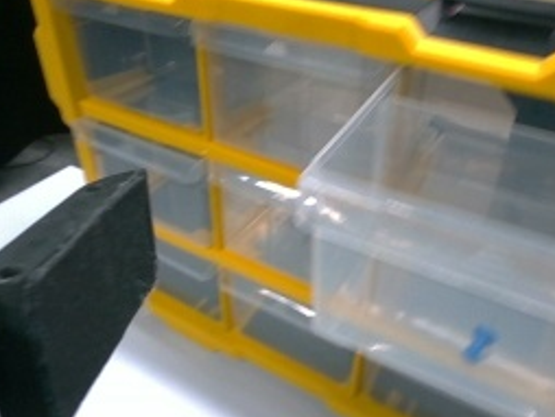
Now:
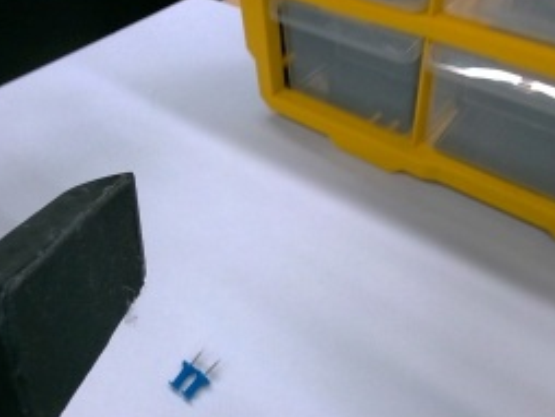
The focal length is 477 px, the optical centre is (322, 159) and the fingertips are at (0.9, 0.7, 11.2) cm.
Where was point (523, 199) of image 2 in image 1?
[304, 376]
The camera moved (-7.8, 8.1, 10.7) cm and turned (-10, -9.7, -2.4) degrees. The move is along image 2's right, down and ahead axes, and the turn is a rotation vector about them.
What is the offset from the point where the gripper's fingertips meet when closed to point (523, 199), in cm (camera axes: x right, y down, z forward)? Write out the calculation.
In image 1: (304, 376)
Lens distortion: small
Without the rotation = (304, 376) rotated by (10, 9.7, 2.4) degrees = (377, 284)
Parallax in x = 377 - 523 = -146 px
Pixels from centre = 377 - 322 = 55 px
Depth = (focal length * move right - pixels from centre * move ahead) / parallax = (477 * (-7.8) - 55 * 10.7) / (-146) = (-3720.6 - 588.5) / (-146) = -4309.1 / (-146) = 29.5 cm
Right of the camera = (x - centre x) * depth / focal length = (523 - 322) * 29.5 / 477 = 12.4 cm
Down from the camera = (y - centre y) * depth / focal length = (199 - 159) * 29.5 / 477 = 2.5 cm
From the fingertips = (right, down, depth) - fingertips = (12.4, 2.5, 29.5) - (0.9, 0.7, 11.2) = (11.5, 1.8, 18.3) cm
Between the fingers? no
